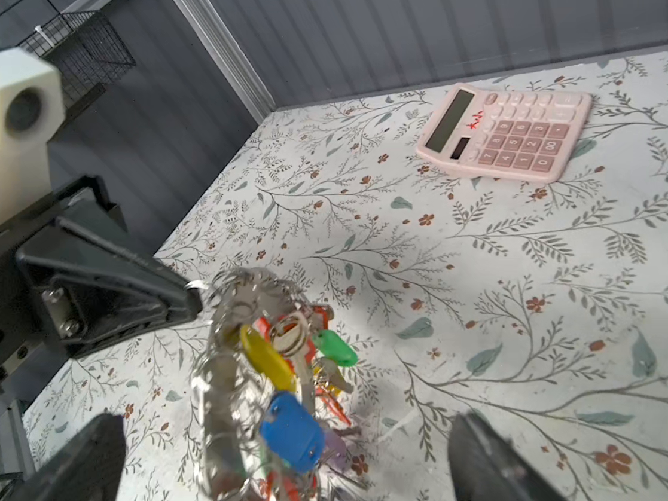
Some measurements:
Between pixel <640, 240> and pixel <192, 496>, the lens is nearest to pixel <640, 240>.
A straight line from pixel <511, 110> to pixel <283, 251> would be 31.7 cm long.
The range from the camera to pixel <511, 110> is 45.6 cm.
